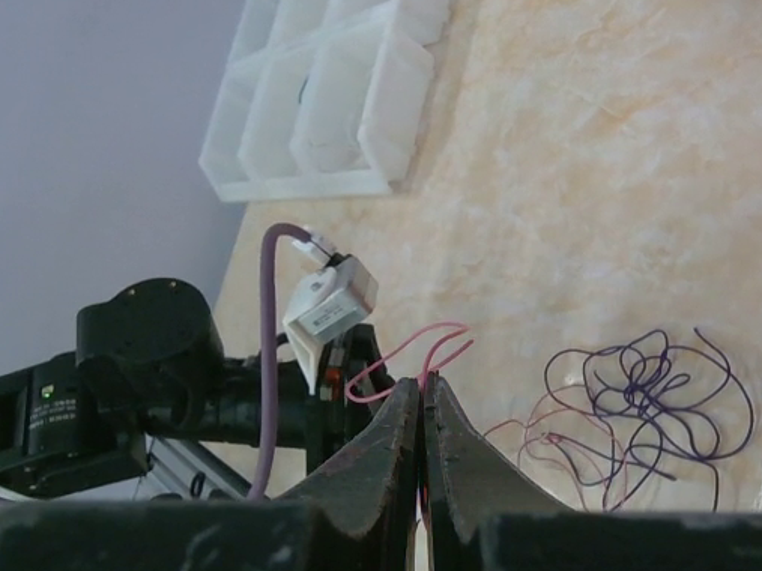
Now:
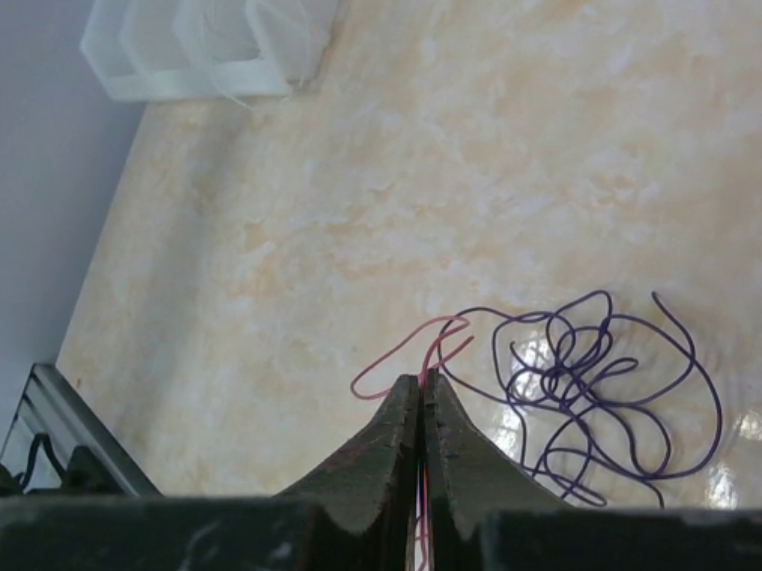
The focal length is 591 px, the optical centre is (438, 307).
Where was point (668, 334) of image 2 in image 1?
[709, 356]
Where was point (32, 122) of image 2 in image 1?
[160, 224]
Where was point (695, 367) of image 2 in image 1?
[730, 378]
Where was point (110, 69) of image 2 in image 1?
[221, 177]
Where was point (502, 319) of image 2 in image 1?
[586, 355]
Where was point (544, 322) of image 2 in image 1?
[618, 354]
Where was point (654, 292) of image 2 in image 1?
[695, 328]
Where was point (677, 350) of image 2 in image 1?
[717, 367]
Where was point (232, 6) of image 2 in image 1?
[333, 127]
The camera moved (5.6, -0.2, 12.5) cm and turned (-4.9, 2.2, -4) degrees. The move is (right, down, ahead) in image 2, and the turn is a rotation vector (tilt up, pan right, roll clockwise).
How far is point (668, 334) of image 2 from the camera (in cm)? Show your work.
In image 1: (709, 356)
Lens distortion: small
Without the rotation = (709, 356) rotated by (4.9, -2.2, 4) degrees = (679, 323)
Disparity in x = 679 - 668 = 11 px
Pixels from centre = 679 - 438 = 241 px
Depth = (focal length * move right - pixels from centre * move ahead) / disparity = (591 * 5.6 - 241 * 12.5) / 11 = (3309.6 - 3012.5) / 11 = 297.1 / 11 = 27.0 cm
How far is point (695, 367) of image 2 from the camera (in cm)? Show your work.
In image 1: (730, 378)
Lens distortion: small
Without the rotation = (730, 378) rotated by (4.9, -2.2, 4) degrees = (696, 345)
Disparity in y = 345 - 367 = -22 px
Pixels from centre = 345 - 307 = 38 px
Depth = (focal length * move down - pixels from centre * move ahead) / disparity = (591 * (-0.2) - 38 * 12.5) / (-22) = (-118.2 - 475) / (-22) = -593.2 / (-22) = 27.0 cm
